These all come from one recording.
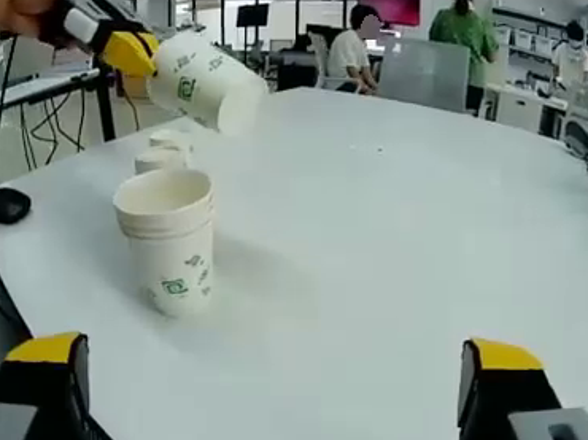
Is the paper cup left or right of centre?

Left

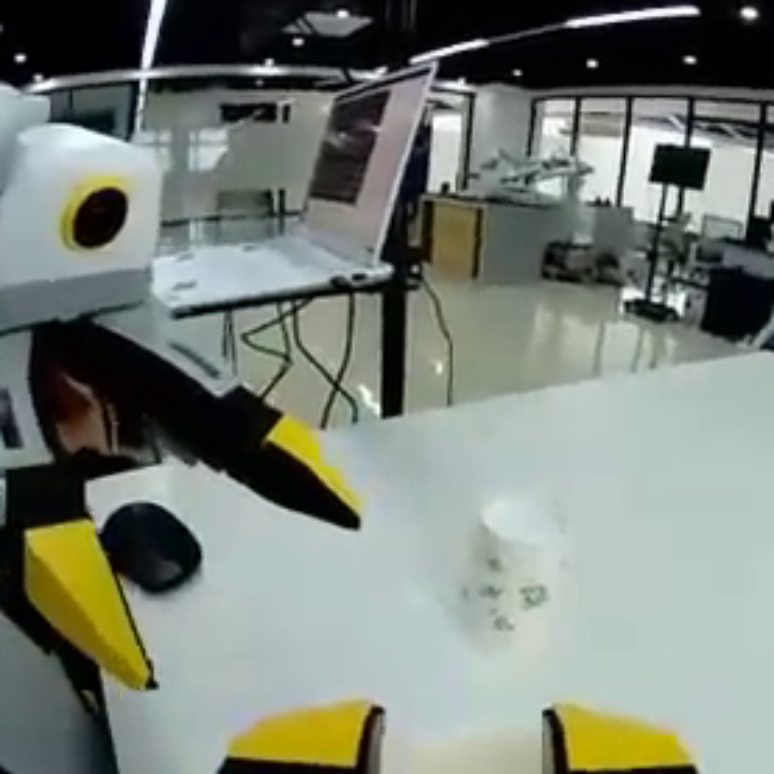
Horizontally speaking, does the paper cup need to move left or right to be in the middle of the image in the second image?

Left

